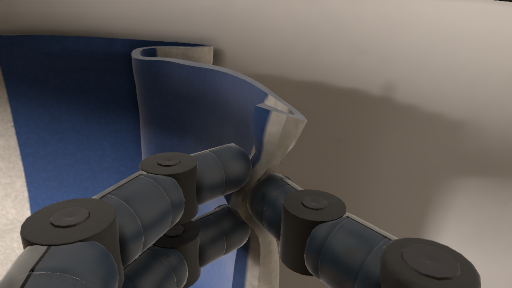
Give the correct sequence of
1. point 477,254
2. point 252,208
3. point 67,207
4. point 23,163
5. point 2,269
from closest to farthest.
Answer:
point 67,207 → point 252,208 → point 23,163 → point 2,269 → point 477,254

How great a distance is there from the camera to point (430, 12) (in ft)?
0.776

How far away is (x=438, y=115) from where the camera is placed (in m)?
0.265

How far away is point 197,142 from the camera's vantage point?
0.197m

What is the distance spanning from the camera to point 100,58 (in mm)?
216

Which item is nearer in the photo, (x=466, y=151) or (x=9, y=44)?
(x=9, y=44)

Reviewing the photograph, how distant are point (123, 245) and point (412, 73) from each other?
231 millimetres

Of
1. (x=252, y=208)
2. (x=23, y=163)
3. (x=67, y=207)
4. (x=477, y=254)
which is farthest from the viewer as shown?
(x=477, y=254)

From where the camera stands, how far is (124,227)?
0.078 meters

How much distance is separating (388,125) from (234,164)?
0.182 metres

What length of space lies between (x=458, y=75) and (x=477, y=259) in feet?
0.564

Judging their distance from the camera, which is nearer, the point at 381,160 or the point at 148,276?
the point at 148,276

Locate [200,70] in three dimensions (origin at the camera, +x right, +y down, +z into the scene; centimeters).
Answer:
(-2.6, -3.5, 17.3)

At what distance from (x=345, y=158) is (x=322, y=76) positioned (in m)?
0.065

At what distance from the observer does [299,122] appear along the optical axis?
0.379 ft

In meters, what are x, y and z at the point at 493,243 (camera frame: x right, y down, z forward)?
(0.206, 0.086, 0.316)

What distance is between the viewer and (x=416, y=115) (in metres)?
0.262

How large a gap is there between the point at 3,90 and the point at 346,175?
23.4 cm

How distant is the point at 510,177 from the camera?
292mm

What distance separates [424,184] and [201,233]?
0.745ft

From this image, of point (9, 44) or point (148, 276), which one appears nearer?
point (148, 276)

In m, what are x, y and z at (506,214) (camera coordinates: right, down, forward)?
(0.211, 0.059, 0.306)

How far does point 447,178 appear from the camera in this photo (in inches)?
11.24
